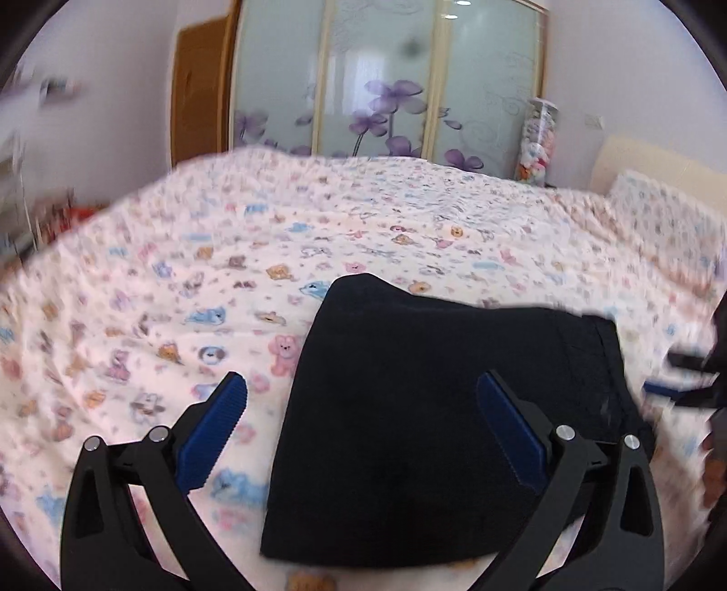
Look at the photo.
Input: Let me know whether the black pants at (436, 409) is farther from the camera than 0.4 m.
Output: No.
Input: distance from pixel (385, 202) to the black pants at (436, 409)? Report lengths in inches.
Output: Looks like 22.6 in.
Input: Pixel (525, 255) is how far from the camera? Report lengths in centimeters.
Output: The depth is 45.2 cm.
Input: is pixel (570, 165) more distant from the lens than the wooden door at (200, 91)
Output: No.
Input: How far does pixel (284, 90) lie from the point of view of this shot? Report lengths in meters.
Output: Maybe 1.632 m.
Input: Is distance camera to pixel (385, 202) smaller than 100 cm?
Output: Yes.
